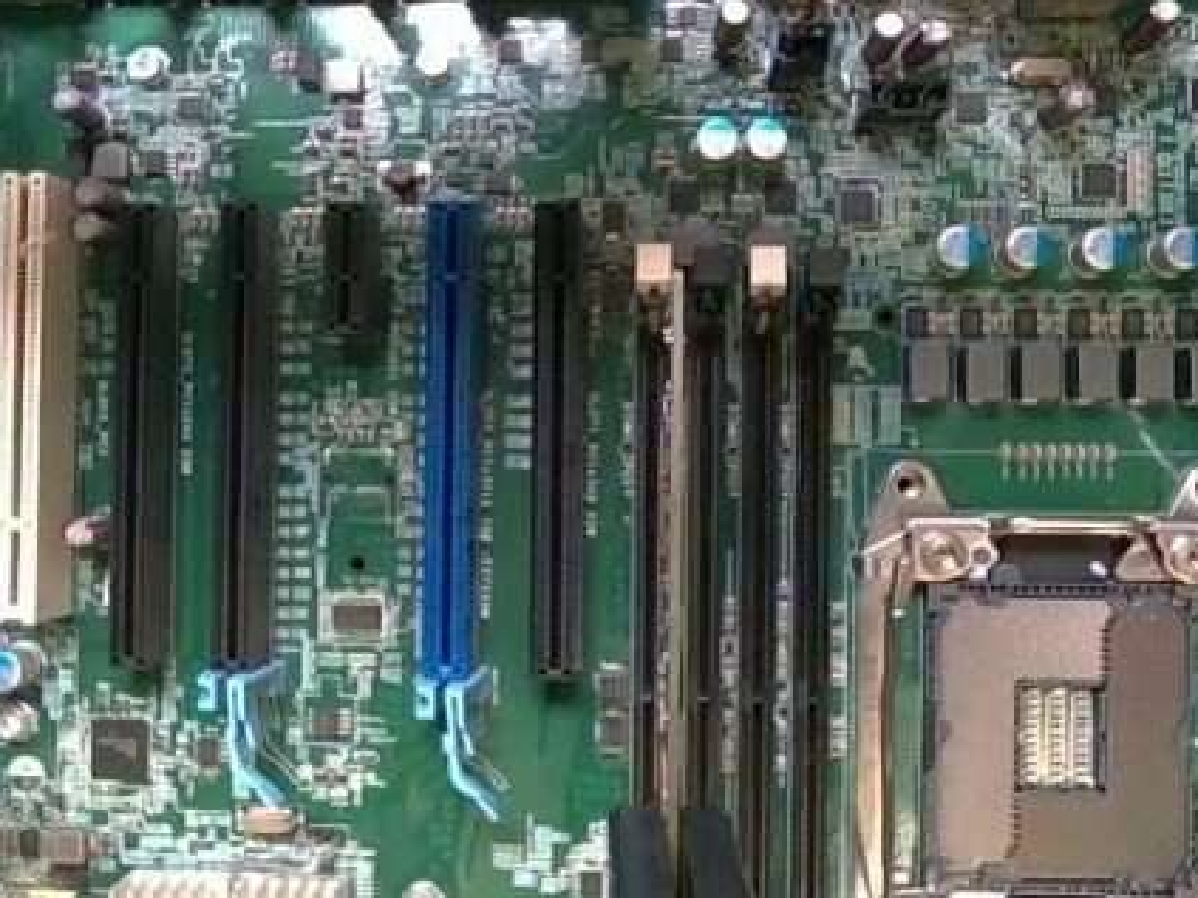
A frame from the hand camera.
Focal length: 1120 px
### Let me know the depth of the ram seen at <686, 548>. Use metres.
about 0.215 metres

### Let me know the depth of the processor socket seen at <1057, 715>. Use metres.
about 0.211 metres

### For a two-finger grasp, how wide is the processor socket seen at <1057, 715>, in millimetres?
about 48 millimetres

